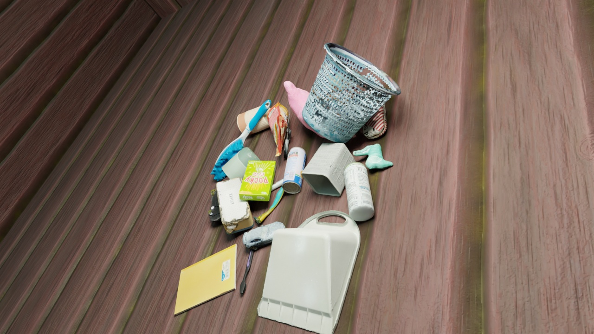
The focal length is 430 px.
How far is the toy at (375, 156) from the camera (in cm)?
108.5
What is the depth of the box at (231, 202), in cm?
124.4
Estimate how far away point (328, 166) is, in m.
1.064
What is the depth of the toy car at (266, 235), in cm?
113.1
